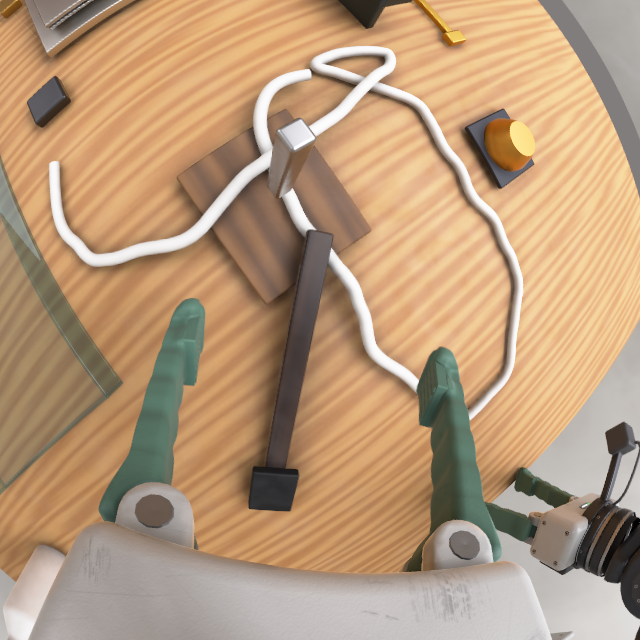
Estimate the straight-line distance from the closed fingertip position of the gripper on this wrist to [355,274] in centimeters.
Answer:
10.0

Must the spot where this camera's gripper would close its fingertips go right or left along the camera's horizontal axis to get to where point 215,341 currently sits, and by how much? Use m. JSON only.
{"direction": "left", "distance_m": 0.080}

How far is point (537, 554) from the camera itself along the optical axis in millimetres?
179

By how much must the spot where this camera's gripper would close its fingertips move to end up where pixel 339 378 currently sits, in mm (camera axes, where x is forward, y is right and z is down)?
(91, 18, 34)

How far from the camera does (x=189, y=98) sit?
0.666 feet

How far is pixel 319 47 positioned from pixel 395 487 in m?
0.439

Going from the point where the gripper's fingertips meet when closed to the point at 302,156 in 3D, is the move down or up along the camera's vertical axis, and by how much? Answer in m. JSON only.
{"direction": "up", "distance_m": 0.080}

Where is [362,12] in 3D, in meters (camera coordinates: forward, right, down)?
(0.199, 0.040, -0.288)

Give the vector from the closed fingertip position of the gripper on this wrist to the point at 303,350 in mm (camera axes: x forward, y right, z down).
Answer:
(53, -10, 6)

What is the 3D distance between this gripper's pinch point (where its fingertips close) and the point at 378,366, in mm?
113

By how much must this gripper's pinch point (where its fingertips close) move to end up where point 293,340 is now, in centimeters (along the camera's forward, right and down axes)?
(5.0, -1.7, -0.1)

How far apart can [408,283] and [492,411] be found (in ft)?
0.602

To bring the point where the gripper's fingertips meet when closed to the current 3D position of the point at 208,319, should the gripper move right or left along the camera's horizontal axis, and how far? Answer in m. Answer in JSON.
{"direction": "left", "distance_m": 0.084}

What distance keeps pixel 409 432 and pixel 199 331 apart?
23.2 cm

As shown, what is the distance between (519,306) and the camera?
0.285m

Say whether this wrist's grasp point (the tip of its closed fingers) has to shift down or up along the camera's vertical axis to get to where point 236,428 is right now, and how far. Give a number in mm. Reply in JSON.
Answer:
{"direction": "down", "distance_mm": 77}

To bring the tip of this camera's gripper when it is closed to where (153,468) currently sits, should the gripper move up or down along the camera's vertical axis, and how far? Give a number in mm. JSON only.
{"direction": "down", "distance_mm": 23}

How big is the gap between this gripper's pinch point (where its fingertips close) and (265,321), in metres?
0.083

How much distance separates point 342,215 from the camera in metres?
0.232

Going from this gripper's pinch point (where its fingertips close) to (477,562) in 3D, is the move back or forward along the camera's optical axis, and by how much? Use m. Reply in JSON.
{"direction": "back", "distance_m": 0.119}
